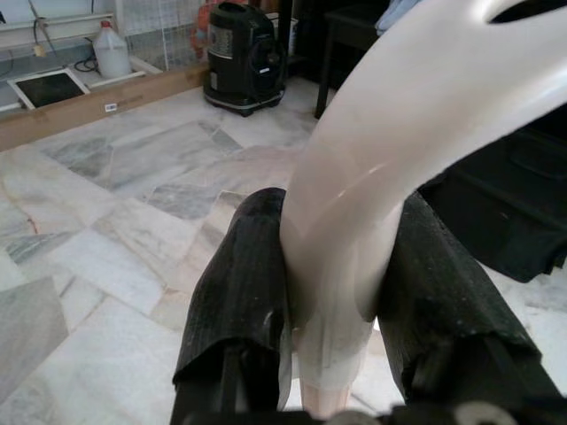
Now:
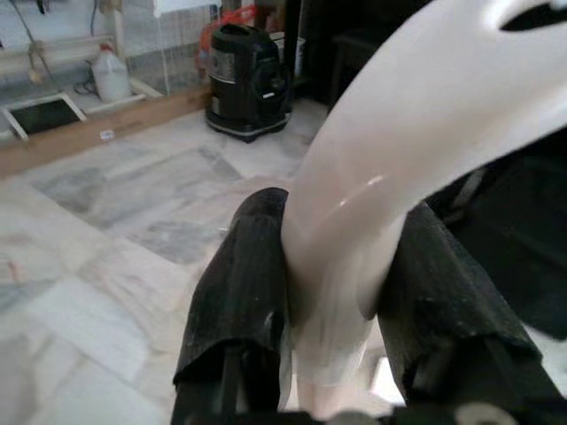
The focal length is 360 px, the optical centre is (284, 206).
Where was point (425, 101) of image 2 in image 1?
moved
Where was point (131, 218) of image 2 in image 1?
[139, 181]
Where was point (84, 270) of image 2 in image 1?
[99, 225]
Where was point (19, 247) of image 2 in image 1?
[37, 205]
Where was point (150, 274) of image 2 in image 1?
[159, 228]
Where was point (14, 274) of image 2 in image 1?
[35, 228]
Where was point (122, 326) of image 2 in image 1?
[137, 270]
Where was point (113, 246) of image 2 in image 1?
[124, 205]
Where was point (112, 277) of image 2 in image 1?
[125, 230]
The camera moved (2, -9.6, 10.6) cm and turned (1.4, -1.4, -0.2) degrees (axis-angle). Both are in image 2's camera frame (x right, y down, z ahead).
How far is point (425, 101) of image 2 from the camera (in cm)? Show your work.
In image 1: it moved, so can't triangulate
Depth ≈ 7.1 cm
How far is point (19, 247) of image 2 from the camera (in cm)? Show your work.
In image 1: (37, 205)
Lens distortion: small
Without the rotation = (37, 205) rotated by (-1.4, 1.4, 0.2) degrees = (50, 213)
Parallax in y = 213 − 247 = -34 px
Pixels from centre = 213 − 206 = 7 px
Depth = (focal length × move down − pixels from centre × move ahead) / parallax = (360 × (-9.6) − 7 × 10.6) / (-34) = (-3456 − 74.2) / (-34) = -3530.2 / (-34) = 103.8 cm
